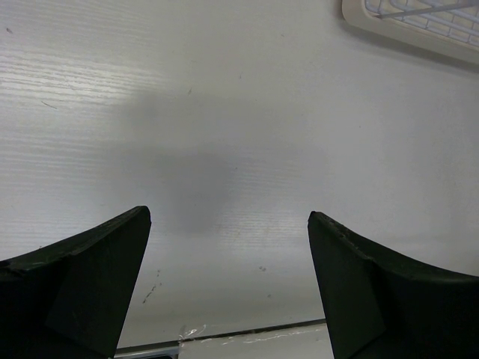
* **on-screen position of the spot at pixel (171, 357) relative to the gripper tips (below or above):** below
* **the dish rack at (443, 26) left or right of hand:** right
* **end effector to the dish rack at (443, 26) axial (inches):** 9
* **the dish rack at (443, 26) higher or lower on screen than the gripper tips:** higher
